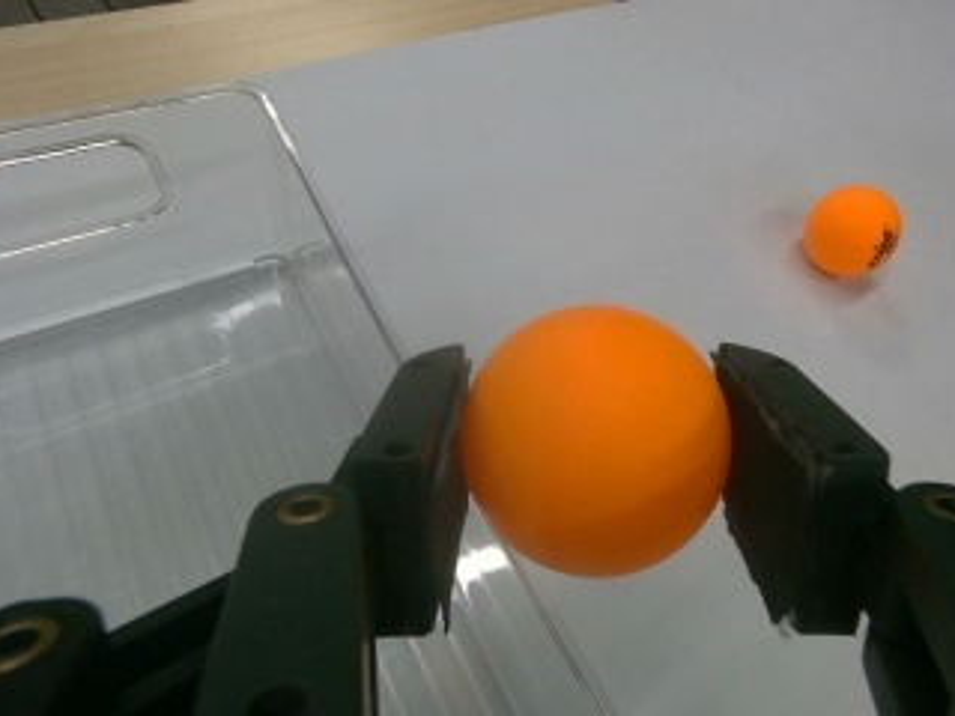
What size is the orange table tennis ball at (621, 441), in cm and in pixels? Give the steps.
Physical size ~ 3.4 cm
Edges: (461, 441), (729, 441)
Size in the image = 729 - 461 = 268 px
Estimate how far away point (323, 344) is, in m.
0.238
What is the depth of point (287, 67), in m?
0.332
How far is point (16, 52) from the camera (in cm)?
31.4
